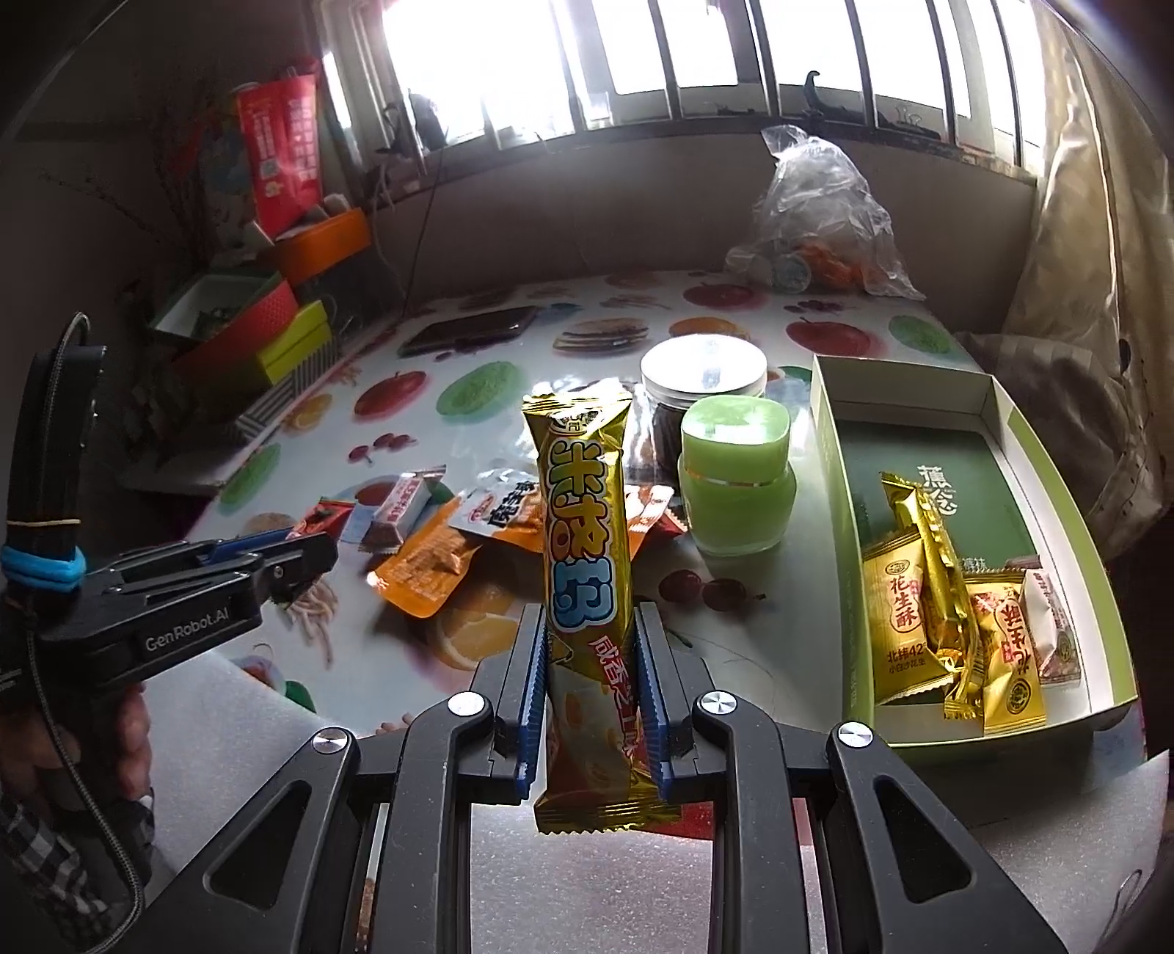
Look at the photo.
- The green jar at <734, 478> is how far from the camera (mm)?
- 178 millimetres.
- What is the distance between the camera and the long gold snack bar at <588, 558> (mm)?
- 113 millimetres.
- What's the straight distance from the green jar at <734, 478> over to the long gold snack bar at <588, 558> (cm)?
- 9 centimetres.
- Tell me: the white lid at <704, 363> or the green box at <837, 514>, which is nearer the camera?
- The green box.
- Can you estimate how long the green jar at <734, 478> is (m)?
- 0.08 metres.
